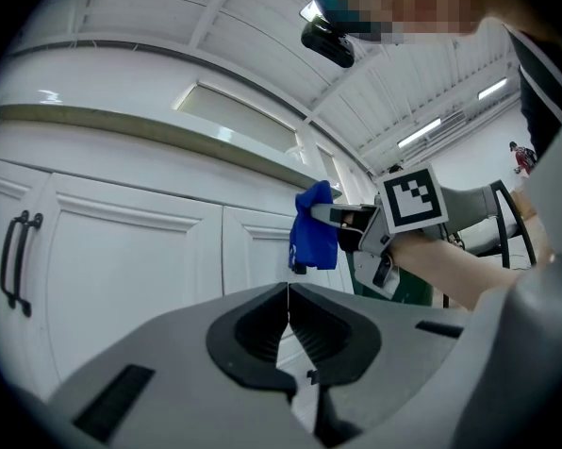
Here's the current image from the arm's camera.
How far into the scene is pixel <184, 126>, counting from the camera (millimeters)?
About 177 mm
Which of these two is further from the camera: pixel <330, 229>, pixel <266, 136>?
Pixel <266, 136>
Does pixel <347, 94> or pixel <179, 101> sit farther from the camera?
Pixel <347, 94>
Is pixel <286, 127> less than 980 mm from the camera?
No
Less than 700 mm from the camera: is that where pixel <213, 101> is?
No
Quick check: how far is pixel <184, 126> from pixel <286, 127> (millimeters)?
About 2202 mm
